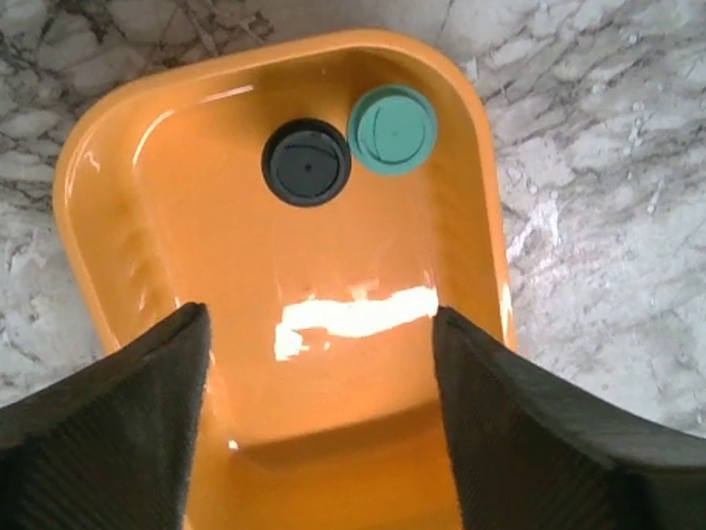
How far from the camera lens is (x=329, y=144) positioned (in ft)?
0.775

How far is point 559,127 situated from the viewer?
0.294m

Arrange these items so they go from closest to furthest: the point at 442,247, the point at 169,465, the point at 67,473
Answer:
1. the point at 67,473
2. the point at 169,465
3. the point at 442,247

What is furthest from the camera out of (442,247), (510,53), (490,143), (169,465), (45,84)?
(442,247)

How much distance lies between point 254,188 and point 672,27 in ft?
0.685

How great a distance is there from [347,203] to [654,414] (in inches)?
9.18

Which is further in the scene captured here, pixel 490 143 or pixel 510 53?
pixel 510 53

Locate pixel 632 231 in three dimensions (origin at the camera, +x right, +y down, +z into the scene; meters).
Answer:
(0.146, -0.018, 0.322)

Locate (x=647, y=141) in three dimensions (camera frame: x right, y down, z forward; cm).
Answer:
(14.6, -6.1, 30.4)

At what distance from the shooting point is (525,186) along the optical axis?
0.998 feet

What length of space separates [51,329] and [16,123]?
0.340 feet

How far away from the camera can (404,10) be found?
0.866 feet

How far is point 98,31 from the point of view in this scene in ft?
0.820

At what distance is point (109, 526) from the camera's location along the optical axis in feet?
0.323

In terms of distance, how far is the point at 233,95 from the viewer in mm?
264

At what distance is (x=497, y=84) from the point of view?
28.2cm

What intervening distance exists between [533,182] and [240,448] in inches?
8.34

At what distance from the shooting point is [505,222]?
1.017 feet

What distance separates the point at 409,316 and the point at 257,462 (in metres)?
0.119

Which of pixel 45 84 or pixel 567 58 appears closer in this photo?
pixel 45 84

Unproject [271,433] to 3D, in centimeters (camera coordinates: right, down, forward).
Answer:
(-4.5, 9.3, 33.9)

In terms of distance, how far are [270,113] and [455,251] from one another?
0.107 metres

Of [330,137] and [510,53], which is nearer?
[330,137]
